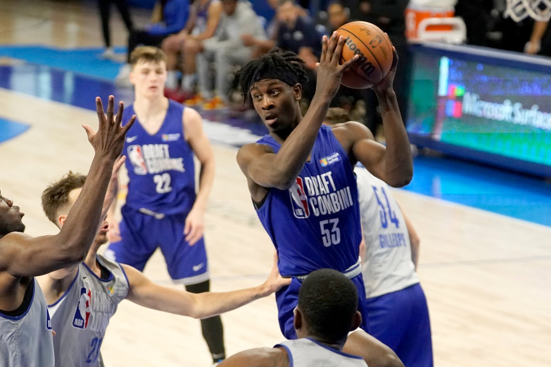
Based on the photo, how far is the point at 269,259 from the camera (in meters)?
14.7

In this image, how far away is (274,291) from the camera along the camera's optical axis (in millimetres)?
7234

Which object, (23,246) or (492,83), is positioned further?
(492,83)

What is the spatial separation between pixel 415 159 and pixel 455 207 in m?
4.38

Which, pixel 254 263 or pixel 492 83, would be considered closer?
pixel 254 263

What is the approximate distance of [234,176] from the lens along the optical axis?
2002cm

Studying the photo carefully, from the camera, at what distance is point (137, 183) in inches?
445

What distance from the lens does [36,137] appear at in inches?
907

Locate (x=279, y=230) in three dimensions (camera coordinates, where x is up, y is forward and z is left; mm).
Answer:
(-202, 7234, -16)

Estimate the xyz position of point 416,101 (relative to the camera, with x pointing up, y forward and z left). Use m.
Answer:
(1.07, 22.00, -1.84)

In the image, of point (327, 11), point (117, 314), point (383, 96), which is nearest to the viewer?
point (383, 96)

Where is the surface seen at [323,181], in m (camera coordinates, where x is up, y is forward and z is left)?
(0.01, 7.16, -0.20)

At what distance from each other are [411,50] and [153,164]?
36.4 ft

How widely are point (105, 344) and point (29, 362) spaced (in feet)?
18.5

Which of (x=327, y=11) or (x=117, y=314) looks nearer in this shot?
(x=117, y=314)

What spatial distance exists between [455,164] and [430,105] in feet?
3.07

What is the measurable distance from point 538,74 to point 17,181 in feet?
19.8

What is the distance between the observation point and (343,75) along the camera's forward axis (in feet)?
21.8

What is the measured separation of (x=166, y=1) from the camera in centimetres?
2986

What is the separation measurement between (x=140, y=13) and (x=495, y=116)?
2742 centimetres

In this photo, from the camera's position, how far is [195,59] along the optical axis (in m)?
28.0

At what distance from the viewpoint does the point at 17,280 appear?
17.9 ft

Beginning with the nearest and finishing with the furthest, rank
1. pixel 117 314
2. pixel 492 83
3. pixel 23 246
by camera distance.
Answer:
1. pixel 23 246
2. pixel 117 314
3. pixel 492 83
